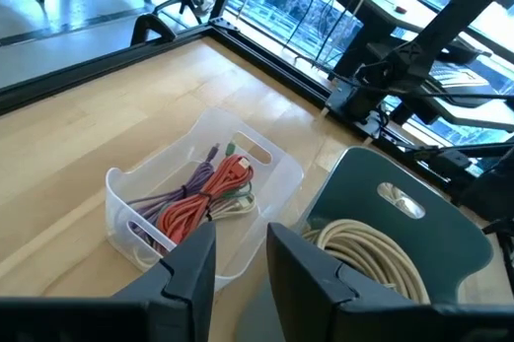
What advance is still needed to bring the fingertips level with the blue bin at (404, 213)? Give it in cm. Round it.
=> 25 centimeters.
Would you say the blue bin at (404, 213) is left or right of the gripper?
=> For the blue bin at (404, 213), it's right.
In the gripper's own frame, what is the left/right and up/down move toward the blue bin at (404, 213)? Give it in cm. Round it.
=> Move the gripper 22 centimeters to the right and 11 centimeters down.
